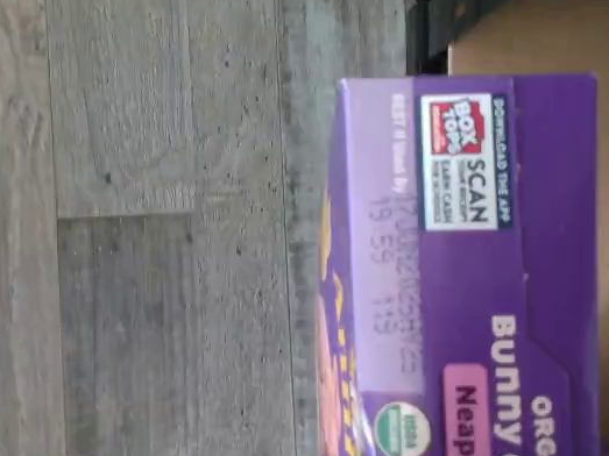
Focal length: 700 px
What's the extra depth of pixel x=381, y=0 beyond pixel x=496, y=55? Measure in mm. 67 mm.
Distance, pixel x=381, y=0 to pixel x=496, y=55? Measure in mm. 102 mm.
How long would a straight line from pixel x=232, y=290 to pixel x=299, y=121 be? Measure in mm. 117 mm.
At what distance from the camera does pixel x=299, y=121 appear? Measure in mm. 453 mm.
Find the distance between pixel x=164, y=175 and the camera. Measure in mm. 442 mm.
What's the 3D distance pixel x=100, y=247 to pixel x=164, y=175? Measure in mm. 60 mm.
Camera distance of pixel x=100, y=247? Measure in mm. 437 mm.
